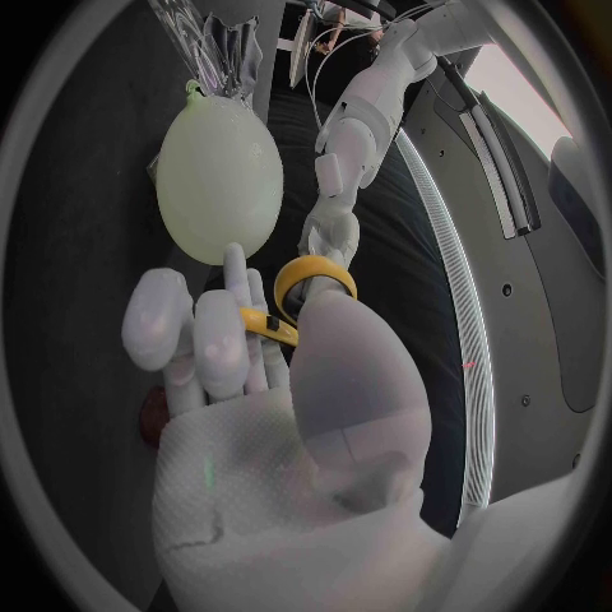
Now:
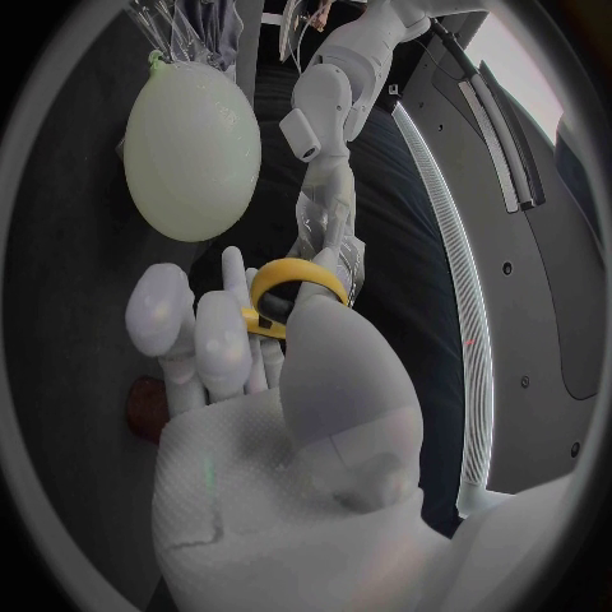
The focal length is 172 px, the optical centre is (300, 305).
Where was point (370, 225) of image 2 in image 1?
[373, 250]
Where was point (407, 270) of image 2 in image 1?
[409, 295]
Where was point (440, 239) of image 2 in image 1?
[441, 263]
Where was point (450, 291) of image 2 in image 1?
[451, 314]
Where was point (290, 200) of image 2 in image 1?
[296, 225]
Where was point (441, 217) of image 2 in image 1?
[442, 241]
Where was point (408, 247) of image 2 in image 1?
[410, 272]
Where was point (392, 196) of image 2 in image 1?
[394, 222]
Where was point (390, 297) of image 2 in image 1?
[393, 321]
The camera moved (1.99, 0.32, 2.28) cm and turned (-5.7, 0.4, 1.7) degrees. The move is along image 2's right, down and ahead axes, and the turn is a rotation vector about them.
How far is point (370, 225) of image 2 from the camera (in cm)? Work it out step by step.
Match in image 1: (373, 250)
Lens distortion: too large to triangulate
Depth by eye ≈ 97.5 cm
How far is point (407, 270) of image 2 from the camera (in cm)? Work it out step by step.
Match in image 1: (409, 295)
Lens distortion: too large to triangulate
Depth by eye ≈ 97.6 cm
